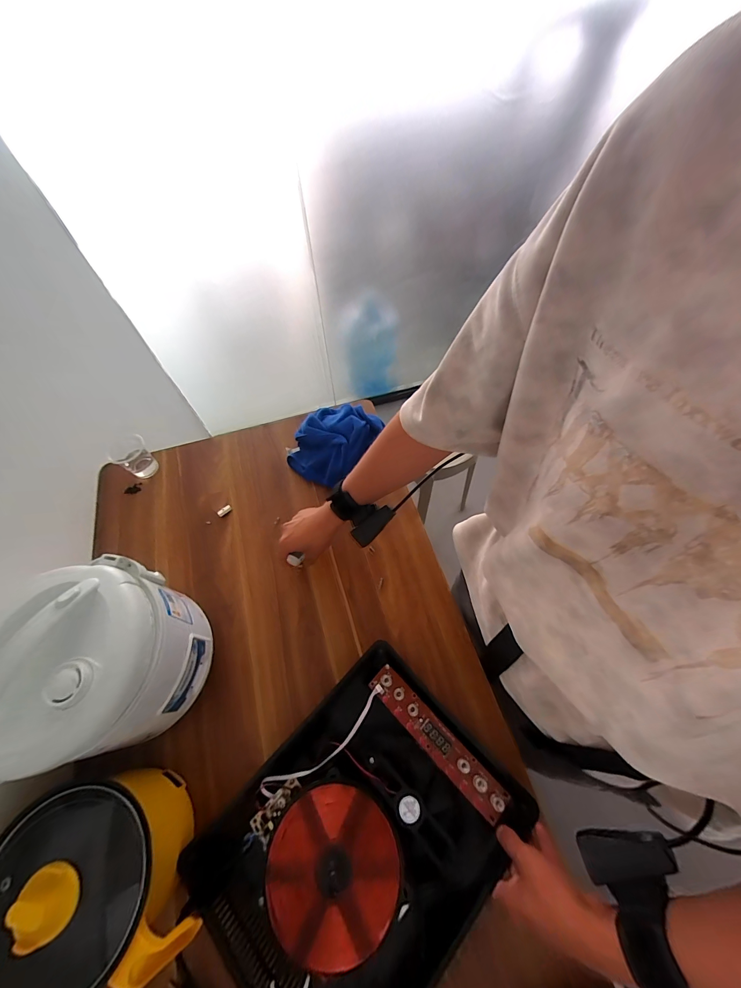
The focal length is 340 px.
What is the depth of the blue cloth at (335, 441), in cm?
71.9
